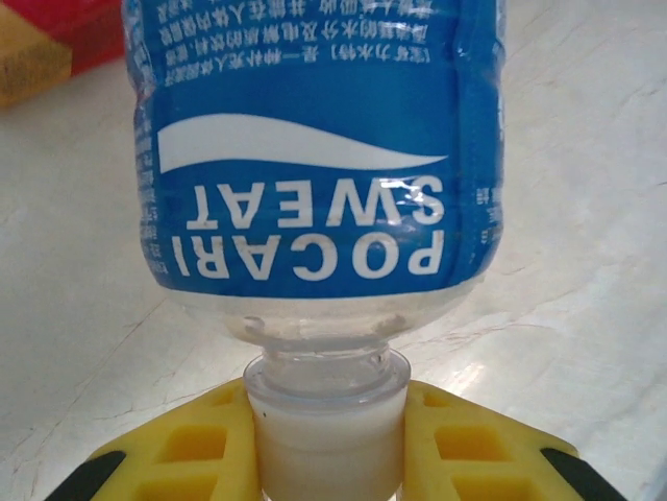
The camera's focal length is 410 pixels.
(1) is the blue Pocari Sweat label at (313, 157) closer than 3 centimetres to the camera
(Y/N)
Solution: N
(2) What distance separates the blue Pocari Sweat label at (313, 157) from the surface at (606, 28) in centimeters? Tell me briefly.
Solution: Straight line: 38.4 centimetres.
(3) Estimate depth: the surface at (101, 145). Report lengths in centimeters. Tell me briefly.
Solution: Approximately 21.1 centimetres.
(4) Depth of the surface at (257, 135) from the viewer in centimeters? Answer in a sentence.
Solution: The depth is 4.8 centimetres.
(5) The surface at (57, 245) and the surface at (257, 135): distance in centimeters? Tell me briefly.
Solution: Best guess: 19.2 centimetres.
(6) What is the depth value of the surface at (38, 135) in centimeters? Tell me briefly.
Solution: Approximately 20.5 centimetres.
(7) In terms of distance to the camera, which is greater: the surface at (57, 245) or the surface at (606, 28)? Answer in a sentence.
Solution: The surface at (606, 28) is farther.
